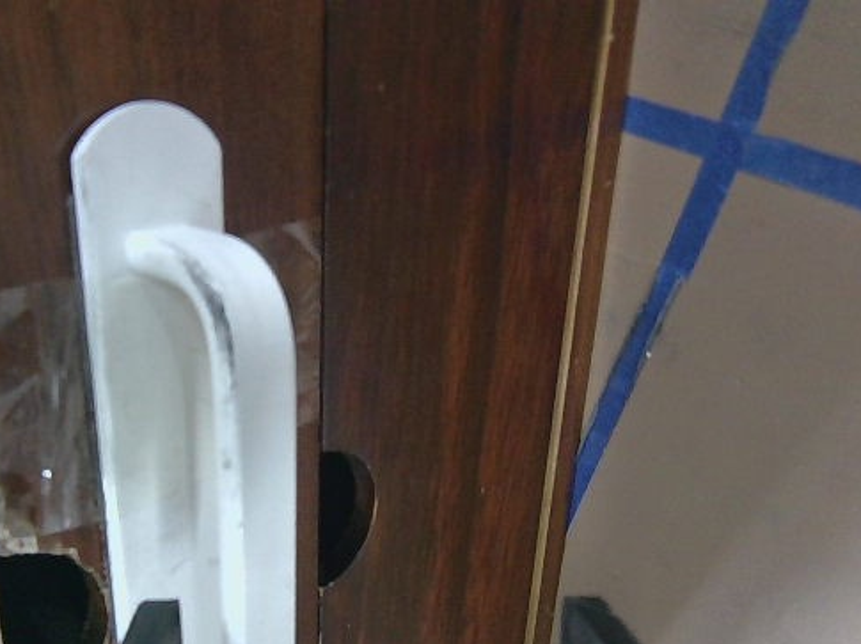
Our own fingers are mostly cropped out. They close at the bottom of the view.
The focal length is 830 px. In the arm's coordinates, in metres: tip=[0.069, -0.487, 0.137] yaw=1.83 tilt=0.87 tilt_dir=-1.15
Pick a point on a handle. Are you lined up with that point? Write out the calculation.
Handle: pixel (192, 346)
Going straight down, the gripper lands at: (713, 452)
Offset right in the image ≈ -0.024 m
Offset up in the image ≈ 0.054 m
Image right, in the arm's axes = (cos(yaw), sin(yaw)) = (cos(1.83), sin(1.83)) = (-0.256, 0.967)
Image up, in the arm's axes = (-sin(yaw), cos(yaw)) = (-0.967, -0.256)
Move = offset right * image right + offset up * image up = -0.024 * (-0.256, 0.967) + 0.054 * (-0.967, -0.256) = (-0.046, -0.037) m
New position = tip + move = (0.069, -0.487) + (-0.046, -0.037) = (0.023, -0.524) m
Length of the move = sqrt((-0.046)^2 + (-0.037)^2) = 0.059 m
Lined up (within 0.02 m)? 0.059 >= 0.02, so no
